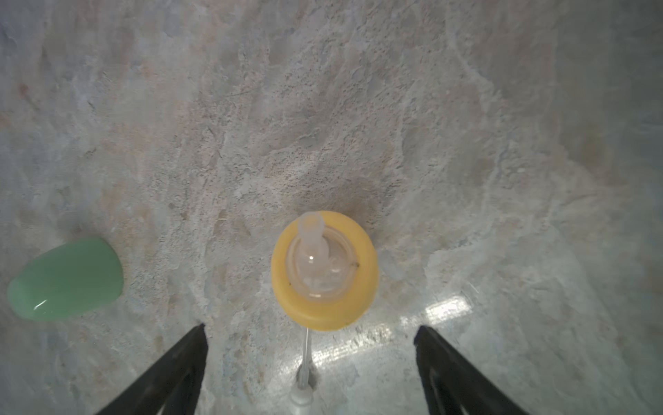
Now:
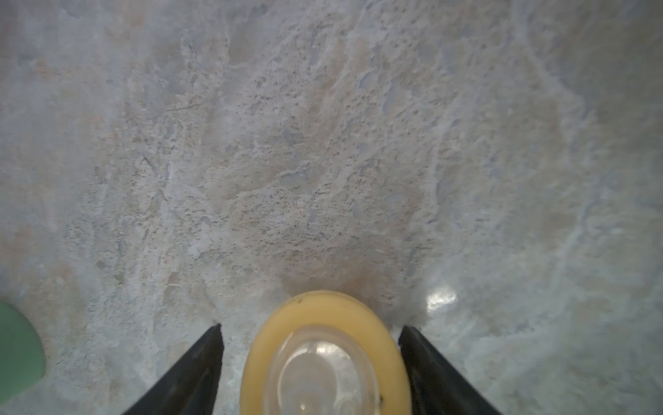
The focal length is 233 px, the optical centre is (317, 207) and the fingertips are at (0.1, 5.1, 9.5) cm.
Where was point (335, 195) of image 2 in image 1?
[335, 151]
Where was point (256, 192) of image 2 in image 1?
[282, 150]
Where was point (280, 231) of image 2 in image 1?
[298, 177]
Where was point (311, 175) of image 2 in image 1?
[319, 137]
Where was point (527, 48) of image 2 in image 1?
[456, 52]
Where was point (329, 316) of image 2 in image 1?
[328, 219]
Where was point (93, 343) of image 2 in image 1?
[160, 267]
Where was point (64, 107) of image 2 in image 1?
[157, 95]
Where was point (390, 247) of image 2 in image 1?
[372, 186]
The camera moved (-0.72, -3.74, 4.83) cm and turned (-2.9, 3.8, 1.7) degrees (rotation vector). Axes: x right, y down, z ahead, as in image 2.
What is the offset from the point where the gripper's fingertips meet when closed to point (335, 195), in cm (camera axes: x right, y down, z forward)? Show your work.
In image 1: (335, 151)
Lens distortion: small
With the camera's turn undone = (335, 151) rotated by (2.9, -3.8, -1.7) degrees = (318, 138)
Parallax in y = 138 - 195 = -57 px
Pixels from centre = 138 - 207 = -69 px
Depth = (focal length * move down - pixels from centre * move ahead) / parallax = (233 * (-3.74) - (-69) * 4.83) / (-57) = (-871.42 - (-333.27)) / (-57) = -538.15 / (-57) = 9.4 cm
Right of the camera = (x - centre x) * depth / focal length = (335 - 317) * 9.4 / 233 = 0.7 cm
Down from the camera = (y - centre y) * depth / focal length = (195 - 207) * 9.4 / 233 = -0.5 cm
Offset = (right, down, depth) - fingertips = (0.7, -0.5, 9.4) - (0.1, 5.1, 9.5) = (0.6, -5.6, -0.1) cm
If I closed now, would that point be between the fingertips? no
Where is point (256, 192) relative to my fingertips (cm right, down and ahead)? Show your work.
In image 1: (282, 150)
Lens distortion: small, but non-square pixels can throw off triangulation
Depth by eye ~ 10.9 cm
Right of the camera = (x - centre x) * depth / focal length = (256 - 317) * 10.9 / 233 = -2.9 cm
Down from the camera = (y - centre y) * depth / focal length = (192 - 207) * 10.9 / 233 = -0.7 cm
Offset = (right, down, depth) - fingertips = (-2.9, -0.7, 10.9) - (0.1, 5.1, 9.5) = (-3.0, -5.8, 1.4) cm
If I closed now, would that point be between the fingertips? no
